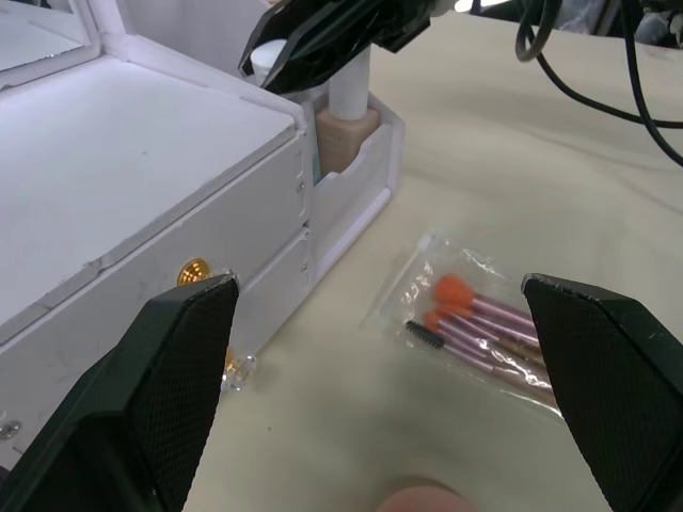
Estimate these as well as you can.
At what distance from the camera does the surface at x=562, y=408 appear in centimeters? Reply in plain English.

I'd say 8.4 cm.

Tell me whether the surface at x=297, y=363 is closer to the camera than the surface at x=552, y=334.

No.

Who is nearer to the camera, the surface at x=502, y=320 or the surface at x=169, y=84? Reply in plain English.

The surface at x=169, y=84 is in front.

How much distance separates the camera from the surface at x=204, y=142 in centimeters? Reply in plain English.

Looks like 16.0 cm.

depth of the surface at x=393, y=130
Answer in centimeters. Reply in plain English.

Depth: 28.1 cm.

